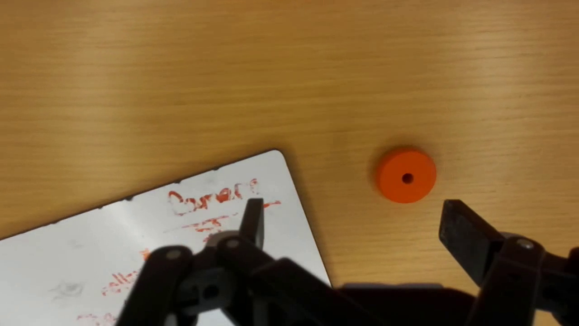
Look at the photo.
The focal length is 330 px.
Operator: Distance of the table located at (180, 91) from the lens?
Robot: 203 millimeters
Operator: Identify the one closer to the camera: the spot at pixel (269, 198) or the spot at pixel (559, 276).
Robot: the spot at pixel (559, 276)
Operator: From where this photo was taken, how far away is the spot at pixel (145, 185)?
Robot: 223 millimeters
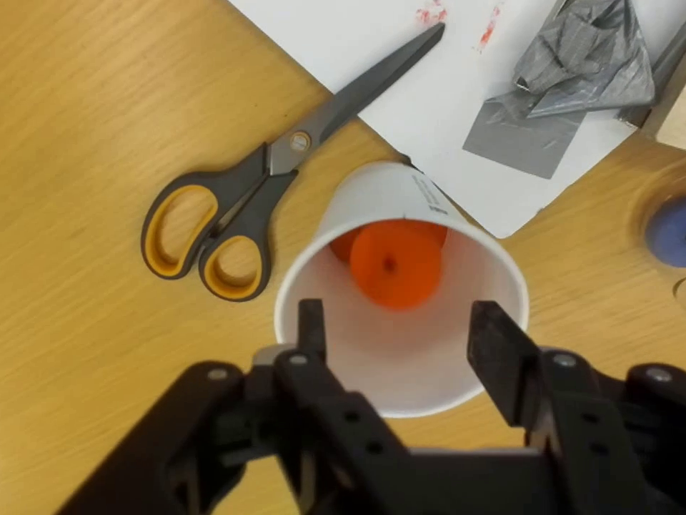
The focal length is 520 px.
Operator: Distance of the spot at pixel (312, 385) from the lens?
Robot: 113 millimeters
Operator: Identify the one closer to the camera: the spot at pixel (254, 238) or the spot at pixel (618, 455).
Robot: the spot at pixel (618, 455)
Operator: From where this photo was taken, how far away is the spot at pixel (52, 423)?
Robot: 374 millimeters
